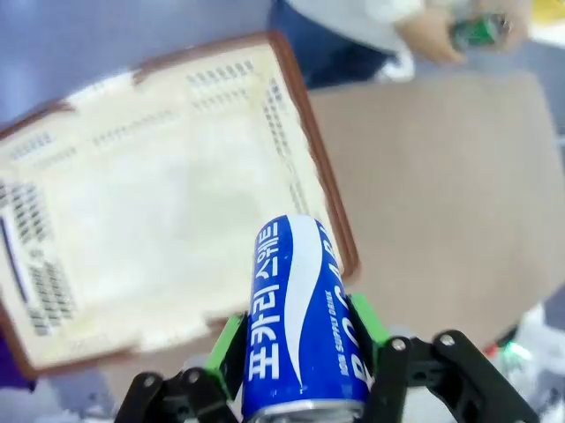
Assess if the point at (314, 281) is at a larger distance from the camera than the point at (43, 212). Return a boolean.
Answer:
false
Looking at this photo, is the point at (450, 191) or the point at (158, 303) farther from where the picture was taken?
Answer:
point at (450, 191)
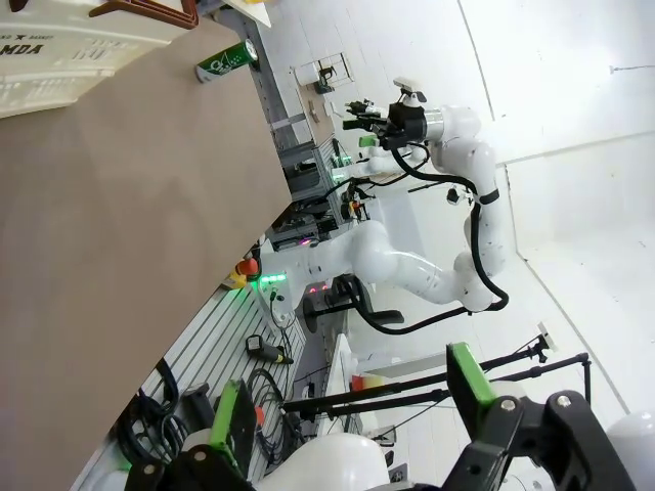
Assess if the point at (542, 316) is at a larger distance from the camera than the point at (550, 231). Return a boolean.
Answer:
false
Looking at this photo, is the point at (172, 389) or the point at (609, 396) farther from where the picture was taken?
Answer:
point at (609, 396)
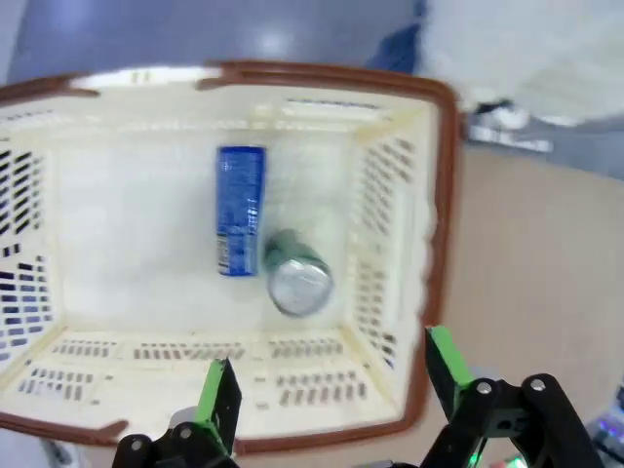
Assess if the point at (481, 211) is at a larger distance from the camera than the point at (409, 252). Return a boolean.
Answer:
true
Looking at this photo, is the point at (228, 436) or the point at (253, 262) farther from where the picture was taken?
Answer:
point at (253, 262)
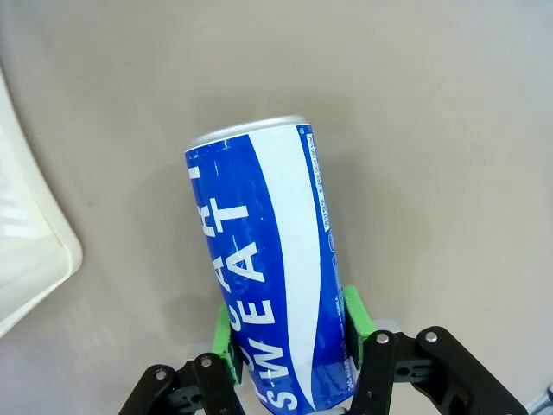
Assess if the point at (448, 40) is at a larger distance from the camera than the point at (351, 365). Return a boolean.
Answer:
true
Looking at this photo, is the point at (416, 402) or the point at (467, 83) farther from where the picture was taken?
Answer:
point at (416, 402)
